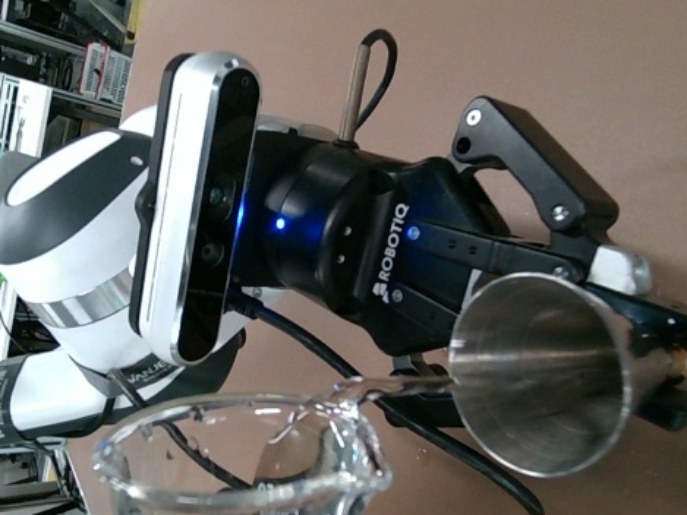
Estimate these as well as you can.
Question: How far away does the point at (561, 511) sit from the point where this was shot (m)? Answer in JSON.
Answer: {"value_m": 0.391}

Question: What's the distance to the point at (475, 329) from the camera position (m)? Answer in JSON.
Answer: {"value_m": 0.190}

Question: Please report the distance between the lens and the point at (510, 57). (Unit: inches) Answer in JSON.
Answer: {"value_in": 18.5}

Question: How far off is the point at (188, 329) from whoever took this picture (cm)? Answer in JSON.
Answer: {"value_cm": 21.7}

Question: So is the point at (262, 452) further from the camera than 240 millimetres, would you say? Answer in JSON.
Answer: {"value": false}

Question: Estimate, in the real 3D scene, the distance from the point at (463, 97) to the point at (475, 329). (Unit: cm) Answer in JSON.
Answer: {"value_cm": 35.5}

